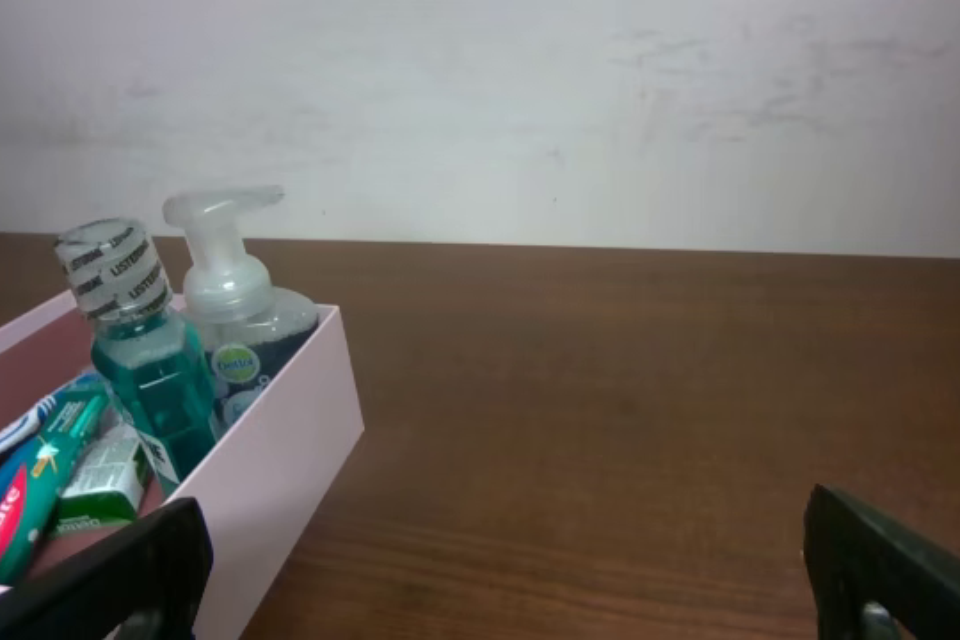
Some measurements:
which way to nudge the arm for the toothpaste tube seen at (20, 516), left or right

Left

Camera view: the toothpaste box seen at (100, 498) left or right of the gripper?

Left

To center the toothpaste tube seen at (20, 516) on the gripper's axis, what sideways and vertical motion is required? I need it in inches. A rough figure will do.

Left: 9 inches, down: 5 inches

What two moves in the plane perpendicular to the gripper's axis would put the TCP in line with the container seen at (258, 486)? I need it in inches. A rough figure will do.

Left: 4 inches, down: 4 inches

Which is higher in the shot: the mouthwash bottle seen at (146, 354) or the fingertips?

The mouthwash bottle seen at (146, 354)

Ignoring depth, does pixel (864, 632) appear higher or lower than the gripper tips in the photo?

Lower

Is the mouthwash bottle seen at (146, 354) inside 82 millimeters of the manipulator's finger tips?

No

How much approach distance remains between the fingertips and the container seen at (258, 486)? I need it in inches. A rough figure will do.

Approximately 5 inches

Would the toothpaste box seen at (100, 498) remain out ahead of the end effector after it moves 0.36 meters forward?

No

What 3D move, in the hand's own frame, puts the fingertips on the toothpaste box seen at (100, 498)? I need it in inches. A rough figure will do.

Left: 8 inches, down: 6 inches, forward: 6 inches

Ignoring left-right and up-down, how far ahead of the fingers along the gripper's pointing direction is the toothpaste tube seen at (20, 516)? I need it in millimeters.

Approximately 141 millimeters

